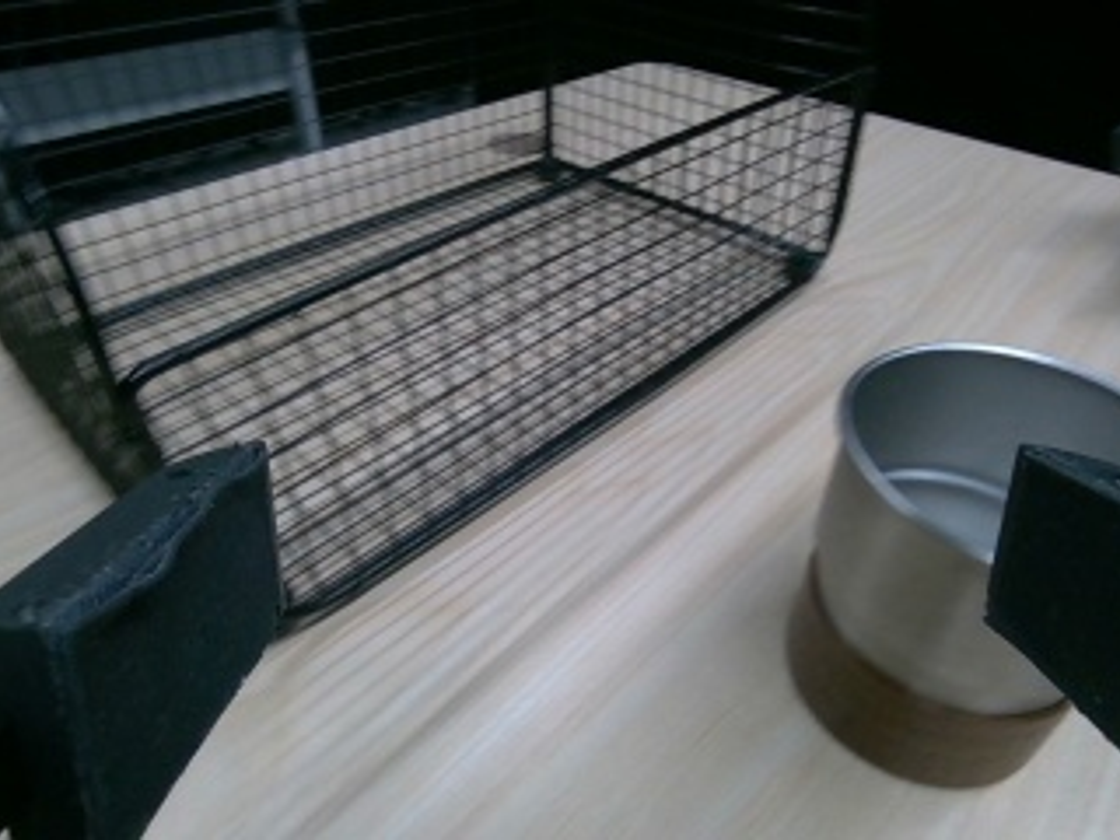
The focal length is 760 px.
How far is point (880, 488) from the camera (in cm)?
15.1
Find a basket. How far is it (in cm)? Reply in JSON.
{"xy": [351, 232], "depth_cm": 42.0}
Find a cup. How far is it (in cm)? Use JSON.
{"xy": [918, 687], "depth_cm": 16.7}
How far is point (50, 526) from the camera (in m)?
0.250
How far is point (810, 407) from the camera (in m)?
0.308
